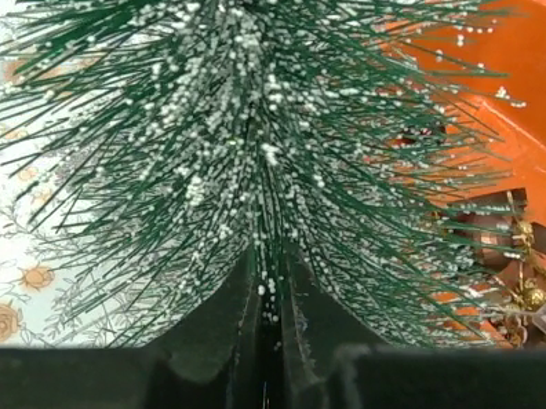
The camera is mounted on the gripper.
farther target (pixel <15, 216>, pixel <197, 344>): pixel <15, 216>
direct distance pixel <345, 43>–pixel <497, 292>: 11.6 in
pixel <505, 288> observed depth: 14.8 in
which nearer pixel <229, 8> or pixel <497, 292>: pixel <229, 8>
estimated depth of pixel <185, 88>: 5.6 in
camera depth of pixel <345, 43>: 5.5 in
